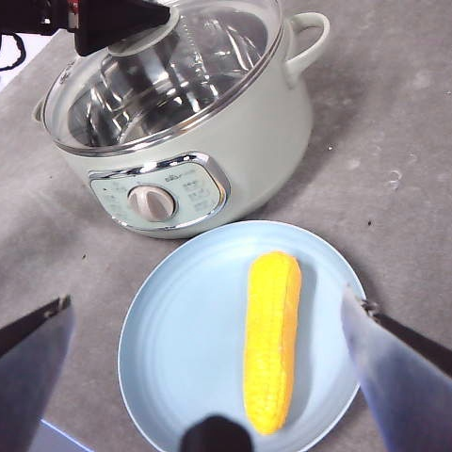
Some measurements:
How long is the corn, as best you can tell? Answer: I'd put the corn at 131 mm.
The corn width? Answer: 35 mm wide.
Depth reading at the plate? Answer: Maybe 369 mm.
What's the spatial distance between the steamer near [268, 122] and the lid near [173, 65]? Answer: They're about 194 mm apart.
Which object has the greater depth, the corn or the lid? Answer: I think the lid.
